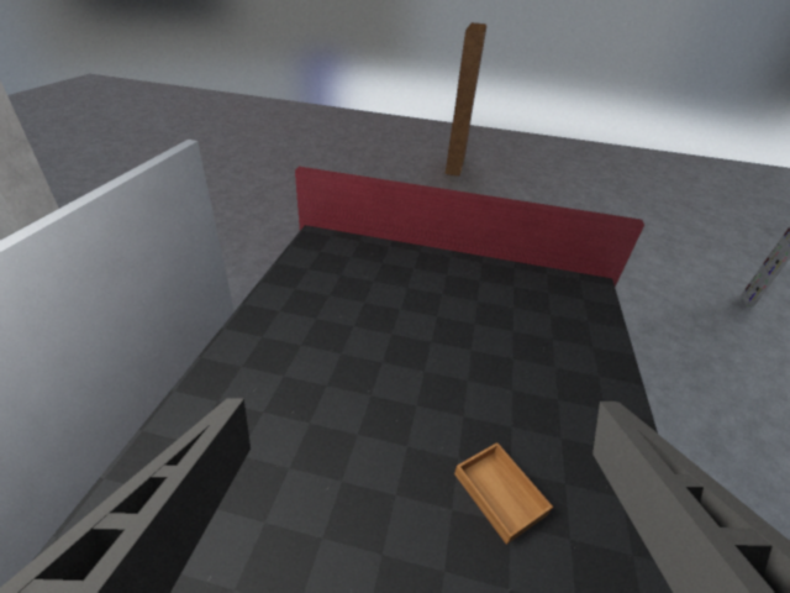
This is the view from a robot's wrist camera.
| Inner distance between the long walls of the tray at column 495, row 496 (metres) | 0.05 |
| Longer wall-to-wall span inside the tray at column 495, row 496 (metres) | 0.08 |
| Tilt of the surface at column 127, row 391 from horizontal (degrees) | 90 |
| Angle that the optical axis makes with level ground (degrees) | 38 |
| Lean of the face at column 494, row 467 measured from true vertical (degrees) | 90 |
